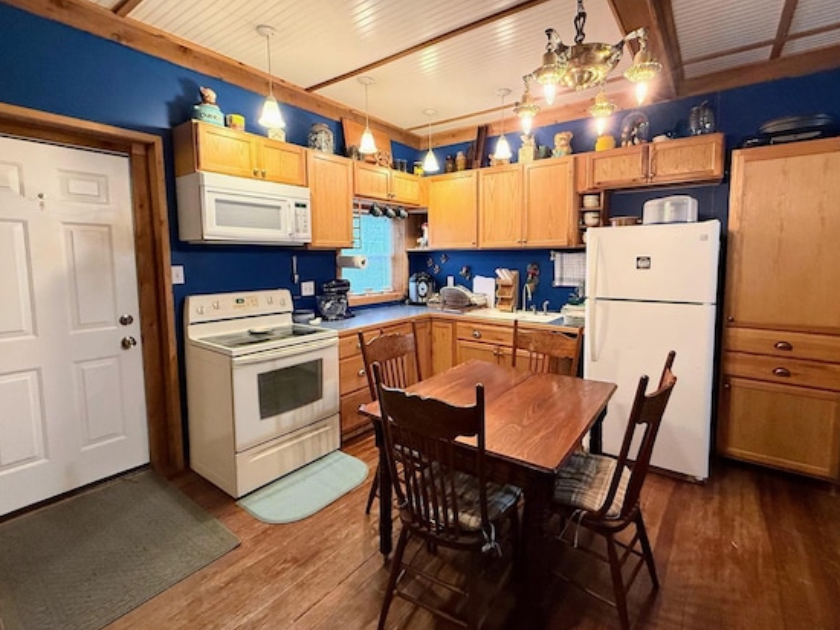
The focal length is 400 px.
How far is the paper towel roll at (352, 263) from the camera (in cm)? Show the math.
Edge pixels: (337, 262), (367, 262)
Real span ≈ 25.9 cm
Apparent span = 367 - 337 = 30 px
Distance = focal length · real span / apparent span = 400 · 25.9 / 30 = 345.3 cm
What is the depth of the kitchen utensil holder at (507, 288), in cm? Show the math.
Edge pixels: (507, 269), (507, 311)
Real span ≈ 39.7 cm
Apparent span = 311 - 269 = 42 px
Distance = focal length · real span / apparent span = 400 · 39.7 / 42 = 378.1 cm
